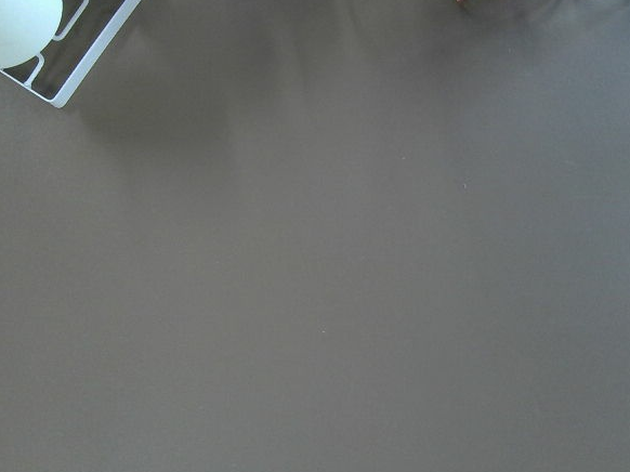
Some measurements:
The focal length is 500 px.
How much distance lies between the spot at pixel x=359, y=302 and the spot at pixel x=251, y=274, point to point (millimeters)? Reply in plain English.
Between the spot at pixel x=359, y=302 and the spot at pixel x=251, y=274, the distance is 85 mm.

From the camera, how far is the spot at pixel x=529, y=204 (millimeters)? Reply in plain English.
Along the camera's viewing axis, the spot at pixel x=529, y=204 is 385 mm out.

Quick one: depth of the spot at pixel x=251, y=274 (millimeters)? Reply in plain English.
The depth of the spot at pixel x=251, y=274 is 383 mm.

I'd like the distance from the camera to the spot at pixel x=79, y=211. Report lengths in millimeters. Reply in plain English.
The scene depth at the spot at pixel x=79, y=211 is 388 mm.

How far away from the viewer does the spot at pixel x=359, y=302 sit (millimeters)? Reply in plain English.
The z-distance from the camera to the spot at pixel x=359, y=302 is 380 mm.

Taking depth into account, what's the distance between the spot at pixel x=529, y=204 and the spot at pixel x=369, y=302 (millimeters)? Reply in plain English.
Measured point to point, the spot at pixel x=529, y=204 and the spot at pixel x=369, y=302 are 145 mm apart.

